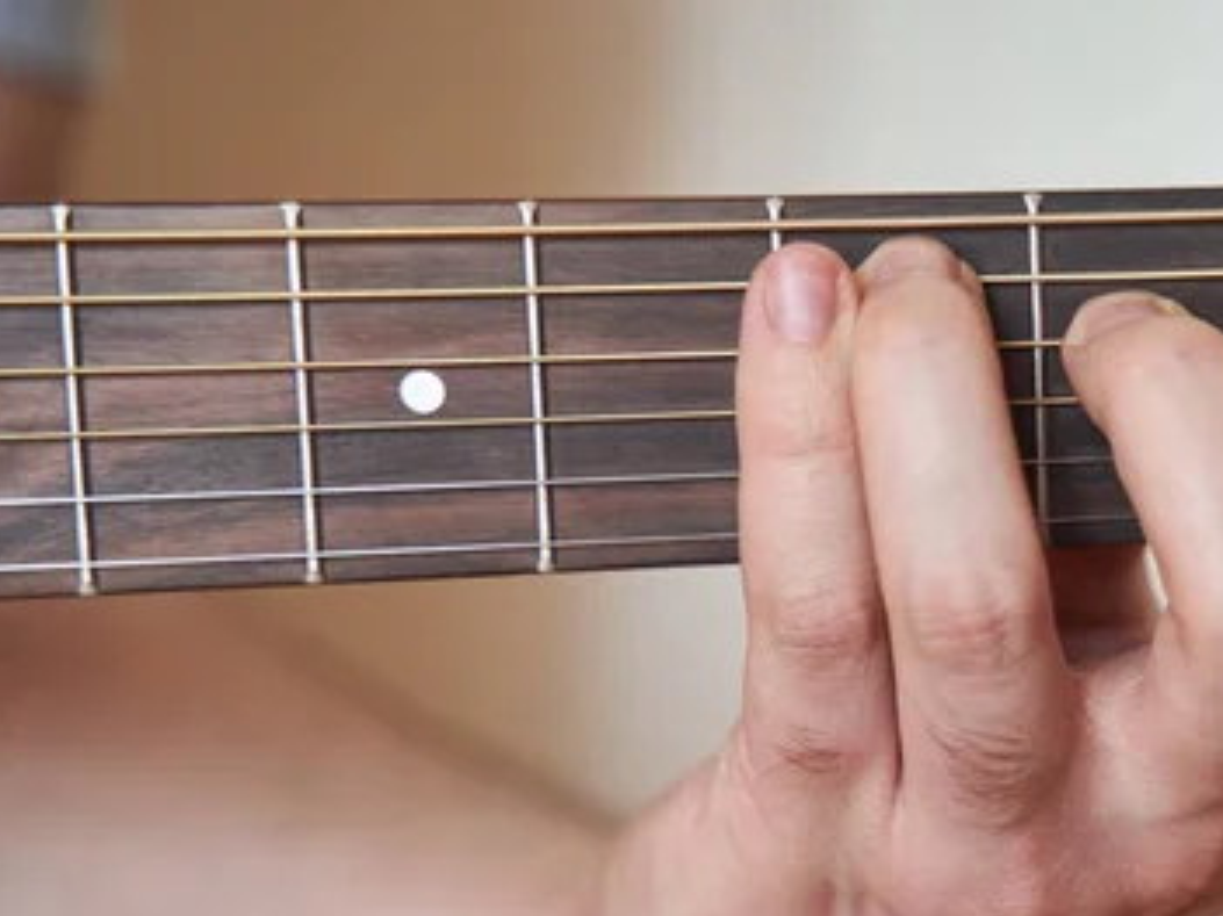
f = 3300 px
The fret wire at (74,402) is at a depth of 15.4 in.
